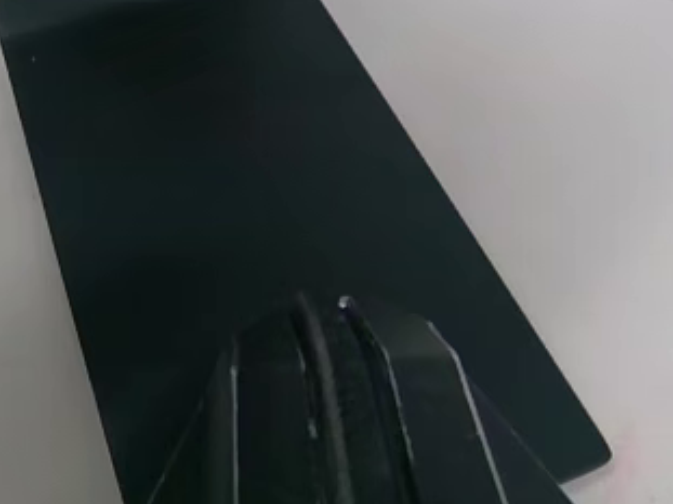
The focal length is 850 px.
The 3D distance between the spot at <247, 22> and the spot at <61, 481> comes to 7.3cm.
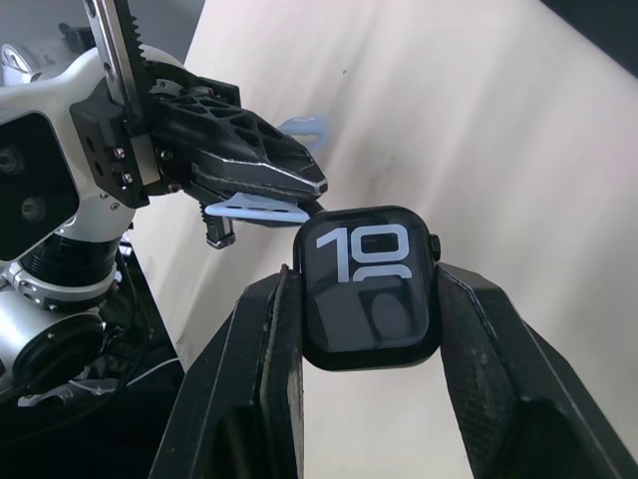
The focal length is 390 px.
The 3D distance between the spot at <407, 187> and the spot at <46, 150> comes to 15.5cm.
